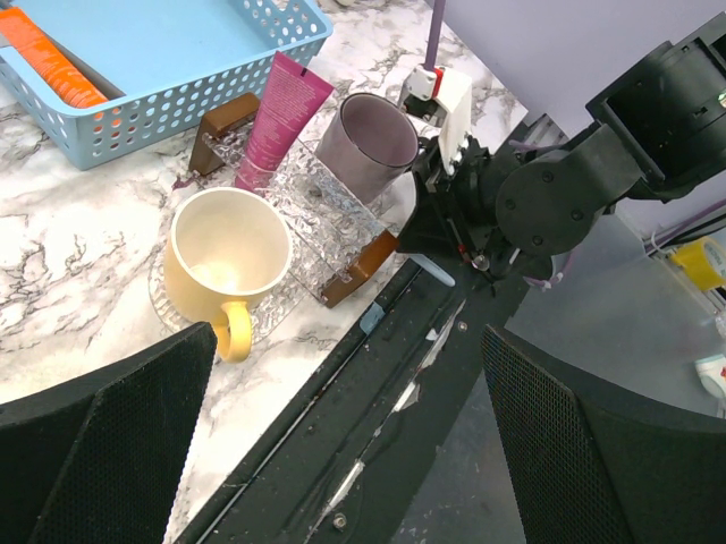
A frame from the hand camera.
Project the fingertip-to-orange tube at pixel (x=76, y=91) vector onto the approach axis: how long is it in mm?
271 mm
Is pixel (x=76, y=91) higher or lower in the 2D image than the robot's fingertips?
higher
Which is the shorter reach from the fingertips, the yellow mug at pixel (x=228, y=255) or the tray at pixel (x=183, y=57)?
the yellow mug
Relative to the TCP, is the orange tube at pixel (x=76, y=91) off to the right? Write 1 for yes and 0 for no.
0
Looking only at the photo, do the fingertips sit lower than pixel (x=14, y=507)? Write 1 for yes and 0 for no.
0
